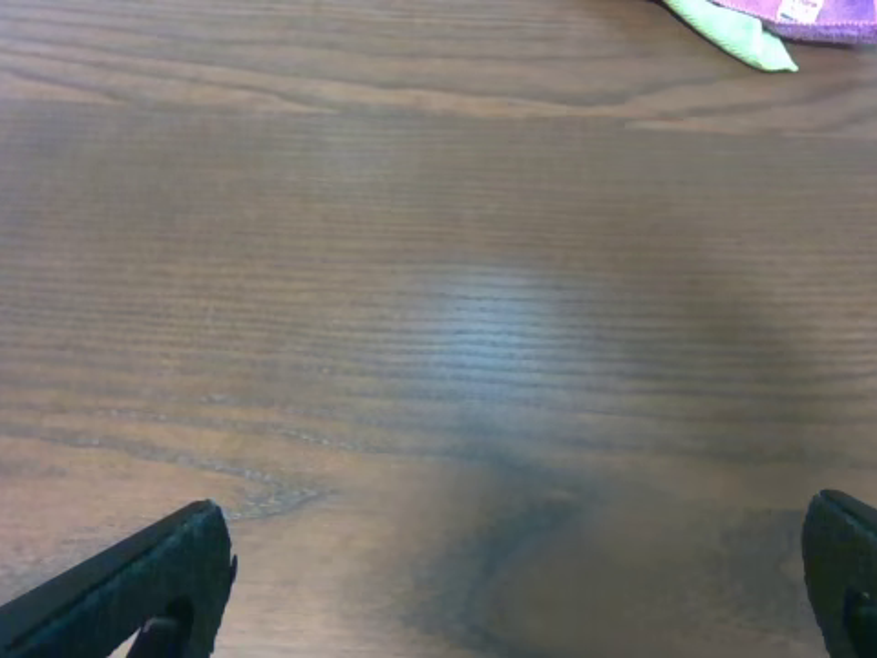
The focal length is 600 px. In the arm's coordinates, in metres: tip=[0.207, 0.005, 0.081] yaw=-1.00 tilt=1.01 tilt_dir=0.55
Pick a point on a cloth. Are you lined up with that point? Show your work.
Cloth: at (733, 30)
Spot straight below the gripper: (491, 619)
Error right in the image ≈ 0.124 m
Error up in the image ≈ 0.280 m
Image right, in the arm's axes = (cos(yaw), sin(yaw)) = (cos(-1.00), sin(-1.00)) = (0.540, -0.841)
Image up, in the arm's axes = (-sin(yaw), cos(yaw)) = (0.841, 0.540)
Move = error right · image right + error up · image up = 0.124 · (0.540, -0.841) + 0.280 · (0.841, 0.540) = (0.302, 0.047) m
Goal = tip + move = (0.207, 0.005) + (0.302, 0.047) = (0.509, 0.052) m
Distance to move = √(0.302² + 0.047²) = 0.306 m
Lined up (within 0.02 m)? 0.306 ≥ 0.02, so no
